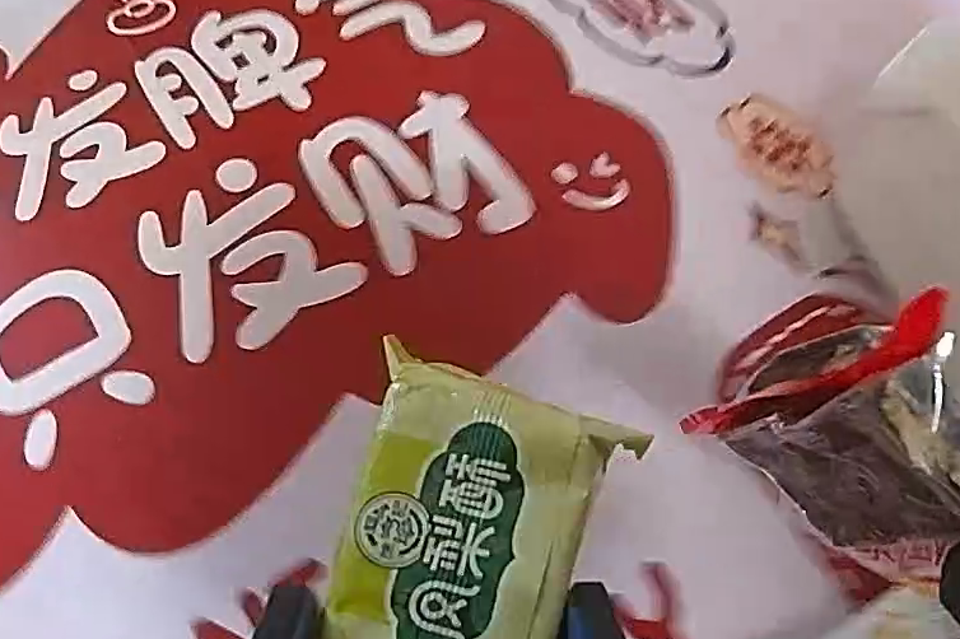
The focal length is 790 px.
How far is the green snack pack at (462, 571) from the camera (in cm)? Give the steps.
Actual size ≈ 3.5 cm
Edge pixels: (341, 541), (565, 598)
Size in the image = √((565 - 341)² + (598 - 541)²) = 231 px
Distance = focal length · actual size / size in the image = 790 · 3.5 / 231 = 12.0 cm
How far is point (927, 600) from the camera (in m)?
0.199
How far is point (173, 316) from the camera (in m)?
0.251
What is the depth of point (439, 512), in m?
0.119
